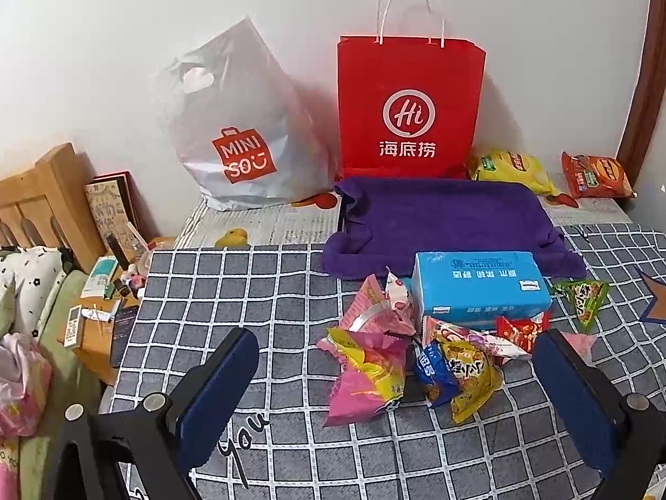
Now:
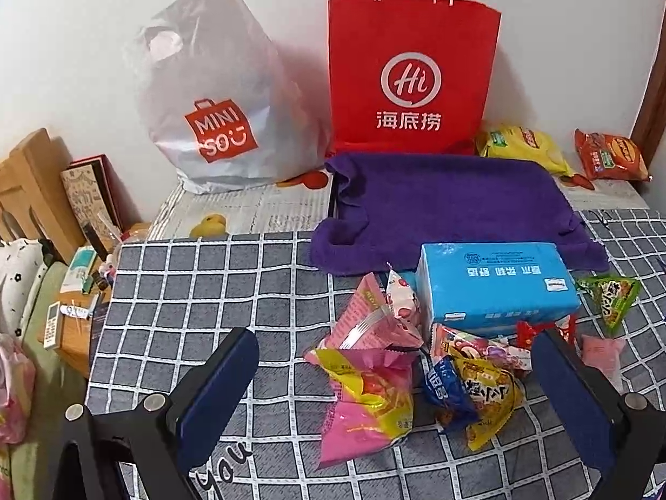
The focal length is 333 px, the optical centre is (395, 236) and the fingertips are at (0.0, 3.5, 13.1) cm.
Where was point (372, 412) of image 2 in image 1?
[371, 377]
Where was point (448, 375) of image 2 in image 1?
[435, 356]
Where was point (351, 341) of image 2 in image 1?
[355, 327]
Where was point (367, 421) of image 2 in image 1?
[367, 386]
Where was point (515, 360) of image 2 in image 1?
[492, 346]
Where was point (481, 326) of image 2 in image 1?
[465, 320]
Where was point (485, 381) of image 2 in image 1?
[464, 359]
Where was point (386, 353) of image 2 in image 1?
[384, 338]
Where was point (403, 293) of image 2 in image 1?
[399, 291]
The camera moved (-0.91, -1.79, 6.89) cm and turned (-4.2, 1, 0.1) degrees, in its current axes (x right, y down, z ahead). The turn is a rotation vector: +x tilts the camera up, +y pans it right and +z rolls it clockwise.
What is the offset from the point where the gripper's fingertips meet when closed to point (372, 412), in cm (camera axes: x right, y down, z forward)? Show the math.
Match in image 1: (371, 377)
Lens distortion: too large to triangulate
Estimated depth ~ 20.1 cm
Right of the camera ~ -1.6 cm
Down from the camera ~ 11.8 cm
Offset = (right, down, depth) - fingertips = (-1.6, 11.8, 20.1) - (0.0, 3.5, 13.1) = (-1.6, 8.3, 7.0) cm
Between the fingers? no
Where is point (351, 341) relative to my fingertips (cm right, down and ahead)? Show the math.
Match in image 1: (355, 327)
Lens distortion: small
Without the rotation = (355, 327) rotated by (4.2, -1, -0.1) degrees = (350, 301)
Disparity in y = 301 - 341 = -40 px
Pixels from centre = 301 - 236 = 65 px
Depth = (focal length * move down - pixels from centre * move ahead) / disparity = (333 * (-1.79) - 65 * 6.89) / (-40) = (-596.07 - 447.85) / (-40) = -1043.92 / (-40) = 26.1 cm
Right of the camera ~ -3.6 cm
Down from the camera ~ 8.6 cm
Offset = (right, down, depth) - fingertips = (-3.6, 8.6, 26.1) - (0.0, 3.5, 13.1) = (-3.6, 5.1, 13.0) cm
Between the fingers? no
